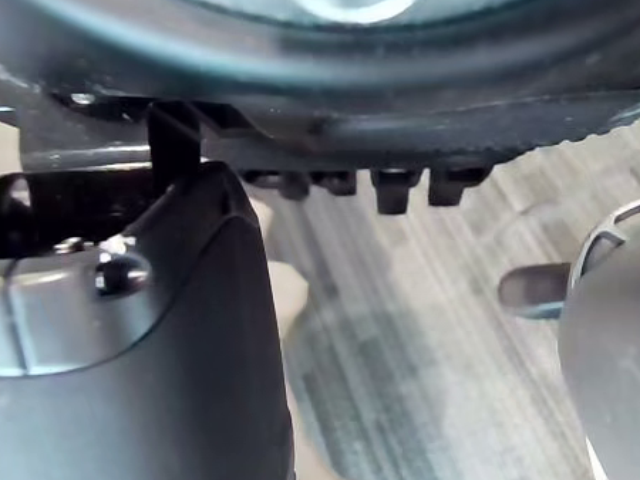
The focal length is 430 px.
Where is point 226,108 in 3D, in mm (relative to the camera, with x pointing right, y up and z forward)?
(-14, 20, 65)

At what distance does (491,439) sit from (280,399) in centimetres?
60.6

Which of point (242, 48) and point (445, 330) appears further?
point (445, 330)

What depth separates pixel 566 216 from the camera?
648 millimetres

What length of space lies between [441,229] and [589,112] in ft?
1.956

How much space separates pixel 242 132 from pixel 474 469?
639mm

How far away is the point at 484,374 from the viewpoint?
1.986 ft

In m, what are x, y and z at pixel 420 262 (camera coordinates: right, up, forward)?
(0.150, -0.033, 0.643)

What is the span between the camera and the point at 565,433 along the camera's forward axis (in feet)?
1.880

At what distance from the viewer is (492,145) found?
7.5 centimetres

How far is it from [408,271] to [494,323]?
0.450ft

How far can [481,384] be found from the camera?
60.3 centimetres

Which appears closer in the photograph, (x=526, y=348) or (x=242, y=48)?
(x=242, y=48)

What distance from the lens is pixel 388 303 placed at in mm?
642

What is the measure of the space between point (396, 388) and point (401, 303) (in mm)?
119

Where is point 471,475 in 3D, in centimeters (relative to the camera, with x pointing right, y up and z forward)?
(19.9, -30.9, 57.8)

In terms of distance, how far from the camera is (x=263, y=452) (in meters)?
0.074

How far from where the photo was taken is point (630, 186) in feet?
2.030

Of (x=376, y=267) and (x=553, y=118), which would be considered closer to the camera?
(x=553, y=118)

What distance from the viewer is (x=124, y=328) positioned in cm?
5.0

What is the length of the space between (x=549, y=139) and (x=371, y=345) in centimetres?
59.1
